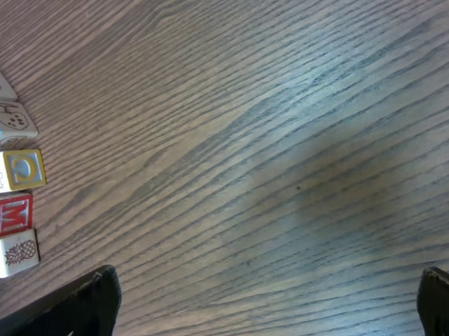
**With respect to the gripper, is the red-line drawing located at (23, 251) located on the left or on the right?**
left

**Would the red-line drawing located at (23, 251) remain out ahead of the end effector after it moves 0.07 metres forward?**
yes

